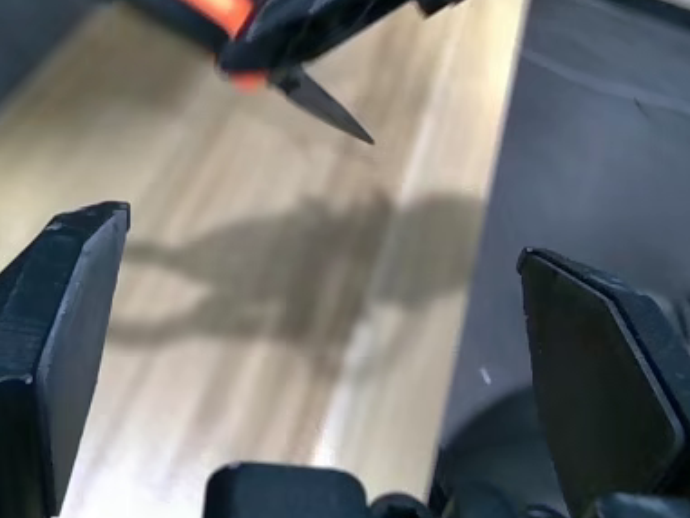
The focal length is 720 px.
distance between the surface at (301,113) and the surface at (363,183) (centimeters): 7.0
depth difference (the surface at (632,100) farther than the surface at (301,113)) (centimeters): 110.0
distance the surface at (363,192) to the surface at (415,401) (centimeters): 13.5
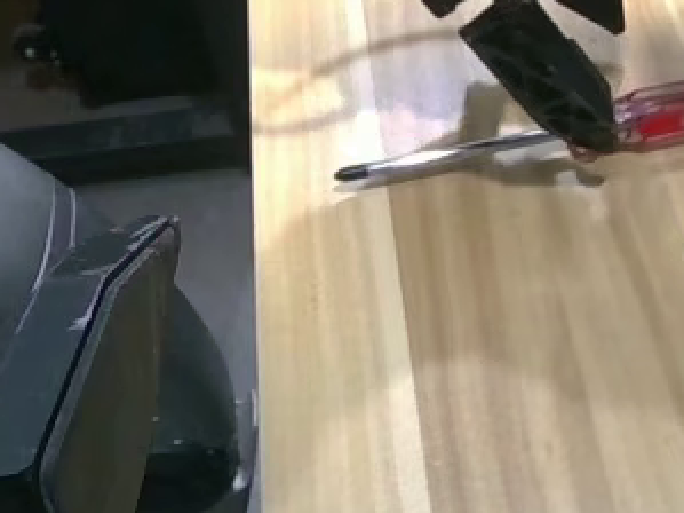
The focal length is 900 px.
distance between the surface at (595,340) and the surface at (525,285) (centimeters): 3.1
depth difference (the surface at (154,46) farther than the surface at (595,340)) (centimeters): 79.7
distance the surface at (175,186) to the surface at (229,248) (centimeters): 12.4
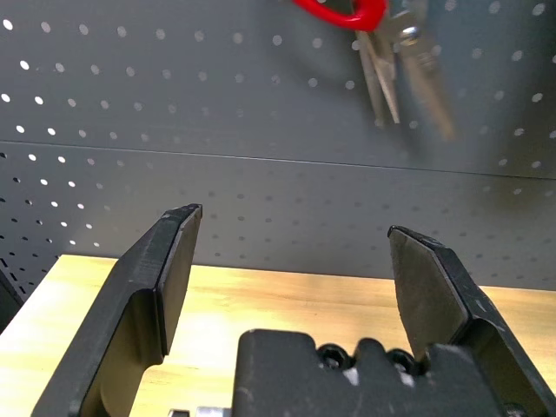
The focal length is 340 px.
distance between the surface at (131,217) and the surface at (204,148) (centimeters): 10.6
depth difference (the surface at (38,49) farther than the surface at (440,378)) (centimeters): 15.7
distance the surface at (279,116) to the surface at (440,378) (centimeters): 20.0
